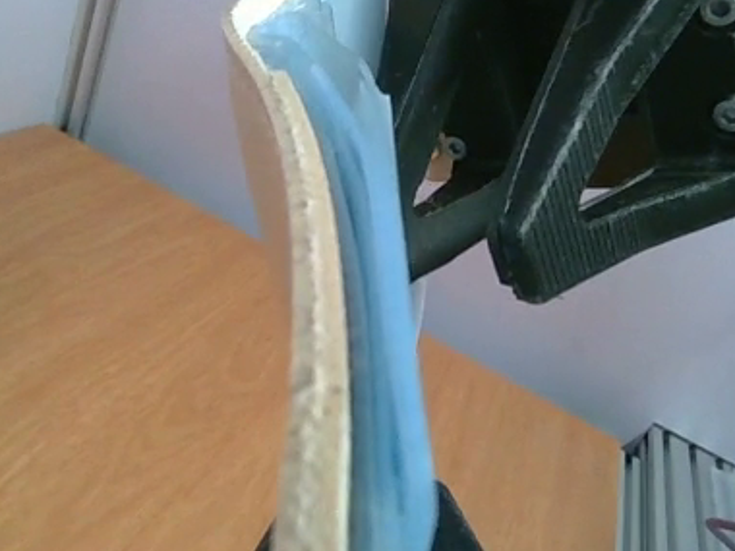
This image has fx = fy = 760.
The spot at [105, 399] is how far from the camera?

53.4 centimeters

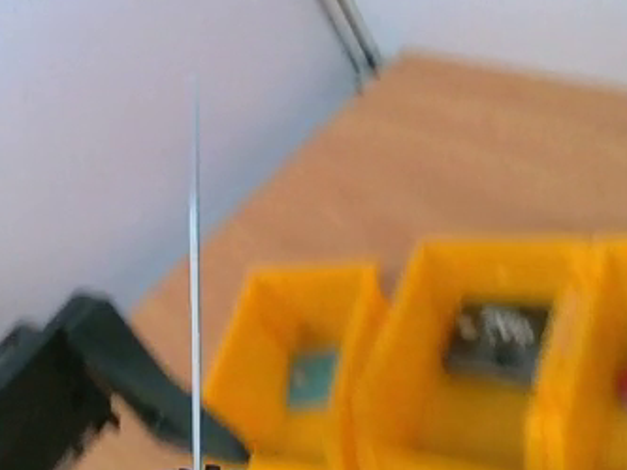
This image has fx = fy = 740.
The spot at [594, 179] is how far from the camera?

64.6 centimeters

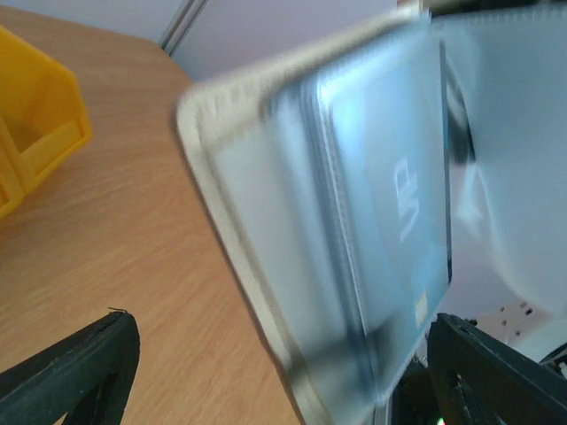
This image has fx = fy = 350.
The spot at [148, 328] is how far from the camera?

29.9 centimeters

